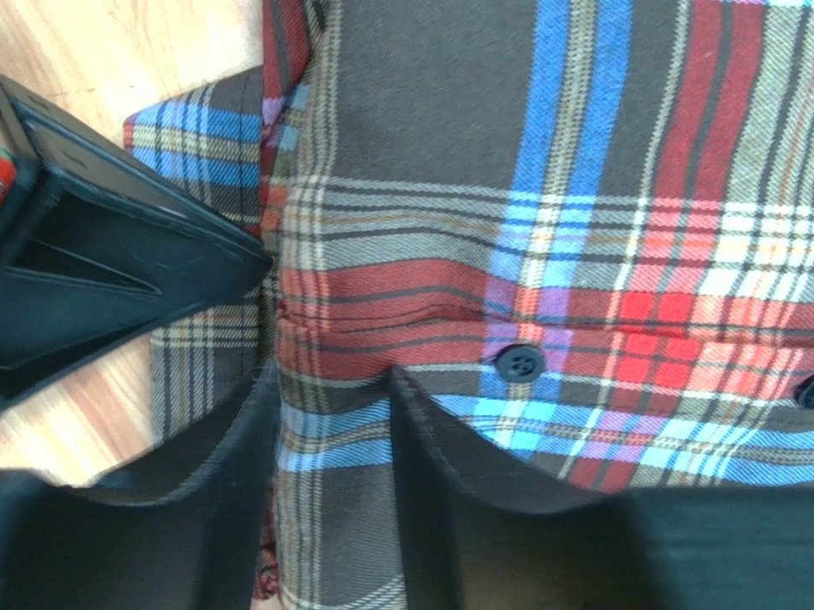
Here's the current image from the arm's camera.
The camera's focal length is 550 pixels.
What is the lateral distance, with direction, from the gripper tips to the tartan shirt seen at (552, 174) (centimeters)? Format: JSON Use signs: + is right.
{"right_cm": 5.4}
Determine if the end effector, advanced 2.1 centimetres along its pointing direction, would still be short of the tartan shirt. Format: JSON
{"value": true}
